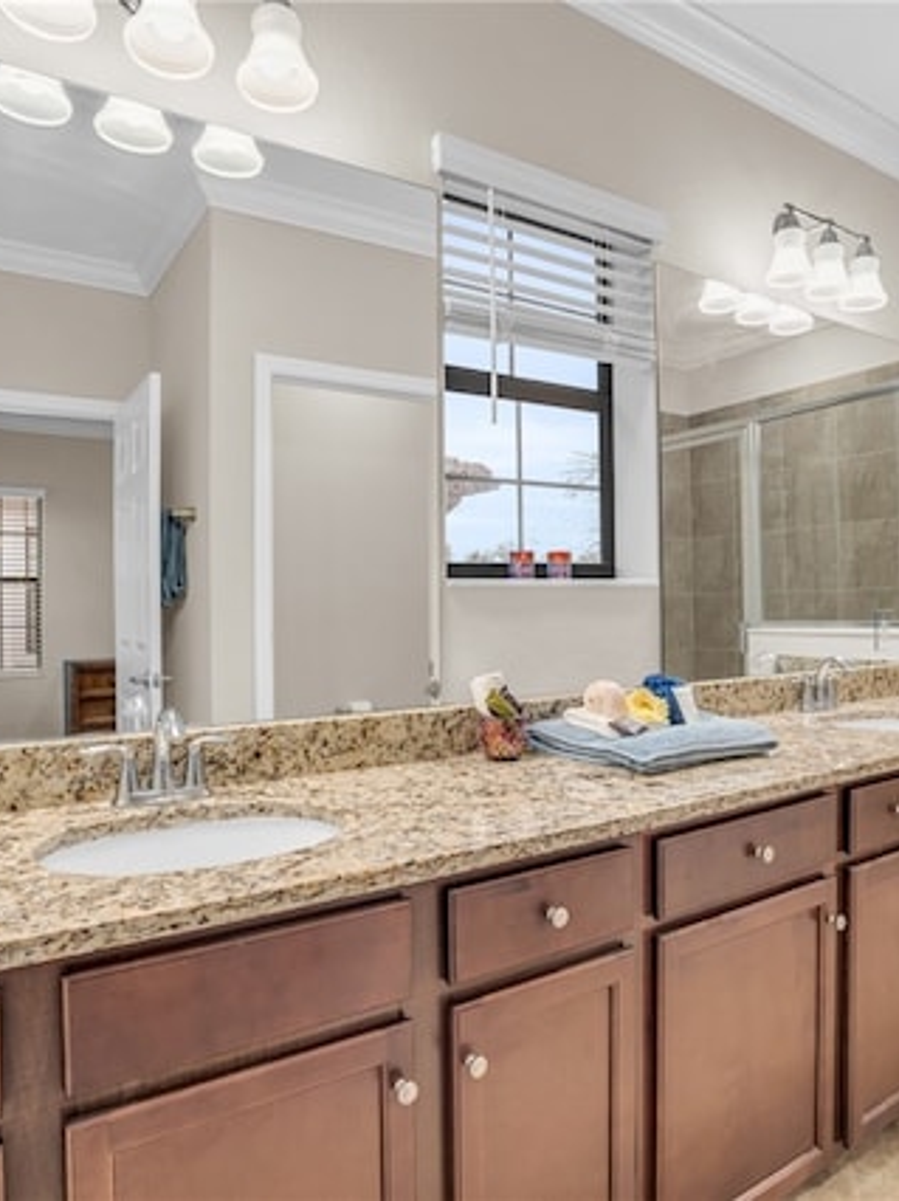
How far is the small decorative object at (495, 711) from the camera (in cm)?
175.4
